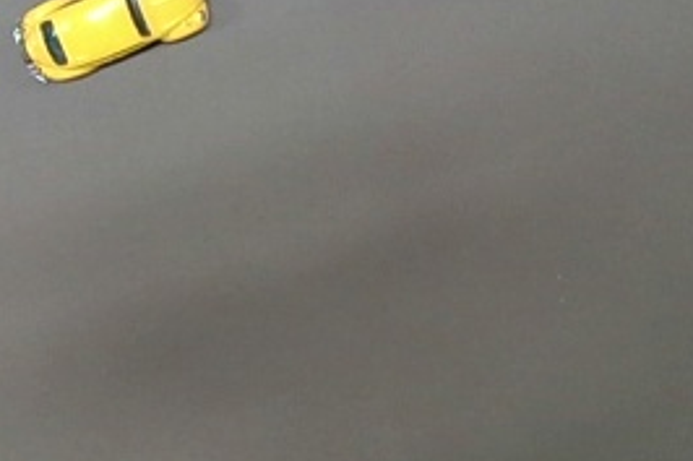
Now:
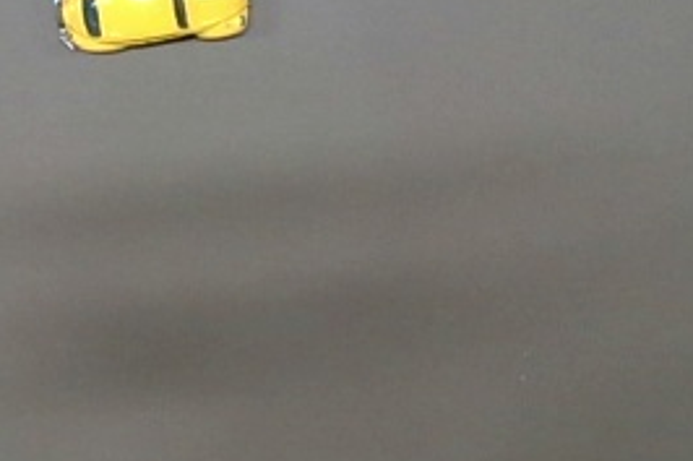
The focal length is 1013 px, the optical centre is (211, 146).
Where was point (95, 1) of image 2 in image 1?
[54, 30]
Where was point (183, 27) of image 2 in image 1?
[146, 35]
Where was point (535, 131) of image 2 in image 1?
[515, 55]
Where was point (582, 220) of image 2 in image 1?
[583, 131]
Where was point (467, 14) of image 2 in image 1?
out of view
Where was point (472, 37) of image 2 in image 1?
out of view
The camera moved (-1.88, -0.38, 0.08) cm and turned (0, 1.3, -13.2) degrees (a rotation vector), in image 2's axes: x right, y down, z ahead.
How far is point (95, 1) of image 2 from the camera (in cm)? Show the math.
Match in image 1: (54, 30)
Lens distortion: small
Corrected for the turn = (54, 30) rotated by (0, -1.3, 13.2) degrees = (61, -6)
Parallax in x = 61 - 95 = -34 px
Pixels from centre = 61 - 211 = -150 px
Depth = (focal length * move right - pixels from centre * move ahead) / parallax = (1013 * (-1.88) - (-150) * 0.08) / (-34) = (-1904.44 - (-12)) / (-34) = -1892.44 / (-34) = 55.7 cm
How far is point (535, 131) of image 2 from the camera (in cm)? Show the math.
Match in image 1: (515, 55)
Lens distortion: small
Corrected for the turn = (515, 55) rotated by (0, -1.3, 13.2) degrees = (503, 124)
Parallax in x = 503 - 535 = -32 px
Pixels from centre = 503 - 211 = 292 px
Depth = (focal length * move right - pixels from centre * move ahead) / parallax = (1013 * (-1.88) - 292 * 0.08) / (-32) = (-1904.44 - 23.36) / (-32) = -1927.8 / (-32) = 60.2 cm
